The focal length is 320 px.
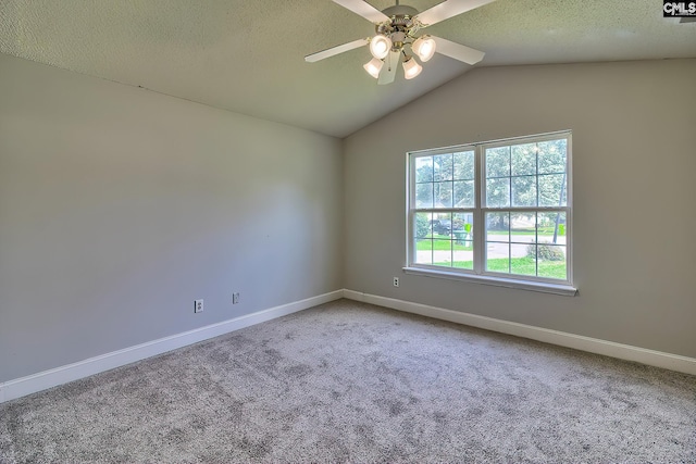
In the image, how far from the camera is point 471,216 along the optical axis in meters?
3.61

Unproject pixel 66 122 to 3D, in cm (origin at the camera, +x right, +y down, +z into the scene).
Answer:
(-206, -81, 235)

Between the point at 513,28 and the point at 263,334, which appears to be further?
the point at 263,334

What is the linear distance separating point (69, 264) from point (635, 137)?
4.55 m

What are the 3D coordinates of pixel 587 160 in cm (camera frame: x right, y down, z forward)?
(212, -63, 283)

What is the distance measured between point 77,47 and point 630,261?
4.46 m

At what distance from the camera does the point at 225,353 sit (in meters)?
2.82

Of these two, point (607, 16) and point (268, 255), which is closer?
point (607, 16)

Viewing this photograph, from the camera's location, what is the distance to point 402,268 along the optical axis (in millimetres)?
4074

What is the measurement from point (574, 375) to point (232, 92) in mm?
3711

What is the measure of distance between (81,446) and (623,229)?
402cm

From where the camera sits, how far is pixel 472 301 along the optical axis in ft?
11.5

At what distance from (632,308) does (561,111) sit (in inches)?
71.4

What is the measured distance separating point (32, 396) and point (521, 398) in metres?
3.29

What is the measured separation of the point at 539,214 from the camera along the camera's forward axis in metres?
3.18

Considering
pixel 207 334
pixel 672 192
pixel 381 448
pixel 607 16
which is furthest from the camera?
pixel 207 334

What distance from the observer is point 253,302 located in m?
3.59

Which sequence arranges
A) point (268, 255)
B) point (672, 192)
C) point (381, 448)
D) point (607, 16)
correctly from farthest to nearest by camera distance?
point (268, 255), point (672, 192), point (607, 16), point (381, 448)

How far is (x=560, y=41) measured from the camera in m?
2.51

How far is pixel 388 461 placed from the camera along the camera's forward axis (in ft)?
5.16

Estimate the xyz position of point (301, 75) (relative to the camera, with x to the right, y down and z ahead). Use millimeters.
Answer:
(-417, -1412, 2889)

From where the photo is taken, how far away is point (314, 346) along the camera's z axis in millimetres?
2977
